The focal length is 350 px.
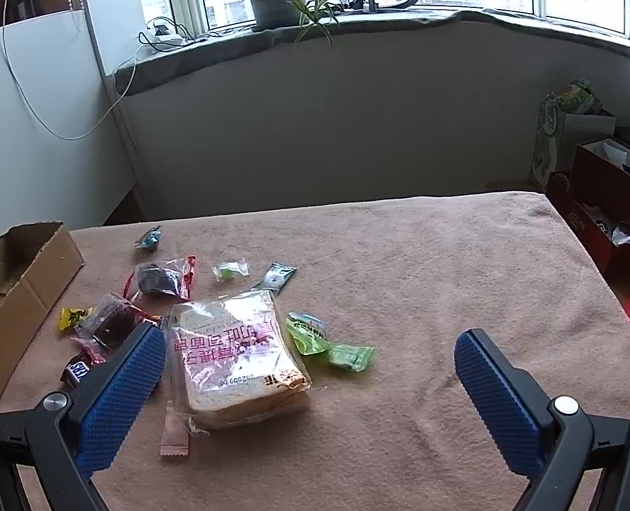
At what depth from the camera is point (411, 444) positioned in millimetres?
196

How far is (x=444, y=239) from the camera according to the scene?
1.133ft

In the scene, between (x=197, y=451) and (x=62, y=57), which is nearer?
(x=197, y=451)

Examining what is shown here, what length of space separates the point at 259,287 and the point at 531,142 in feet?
2.756

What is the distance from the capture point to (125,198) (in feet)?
2.927

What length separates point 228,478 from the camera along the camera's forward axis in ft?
0.630

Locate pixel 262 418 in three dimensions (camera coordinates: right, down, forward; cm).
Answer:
(-3.3, 10.7, 21.0)

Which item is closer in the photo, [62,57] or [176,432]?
[176,432]

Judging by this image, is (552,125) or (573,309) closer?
(573,309)

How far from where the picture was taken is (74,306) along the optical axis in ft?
1.096

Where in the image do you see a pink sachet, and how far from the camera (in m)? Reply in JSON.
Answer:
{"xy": [175, 430], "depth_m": 0.219}

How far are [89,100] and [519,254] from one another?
0.898m

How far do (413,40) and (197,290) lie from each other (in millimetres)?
670

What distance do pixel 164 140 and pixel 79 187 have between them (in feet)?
0.846

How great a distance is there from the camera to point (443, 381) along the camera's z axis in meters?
0.229

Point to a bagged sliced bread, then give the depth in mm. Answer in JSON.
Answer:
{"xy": [236, 364], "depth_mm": 223}

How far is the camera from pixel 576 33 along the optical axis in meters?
0.568

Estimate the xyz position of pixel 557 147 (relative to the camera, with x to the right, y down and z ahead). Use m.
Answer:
(0.594, -0.249, 0.674)

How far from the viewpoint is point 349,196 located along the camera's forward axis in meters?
0.904
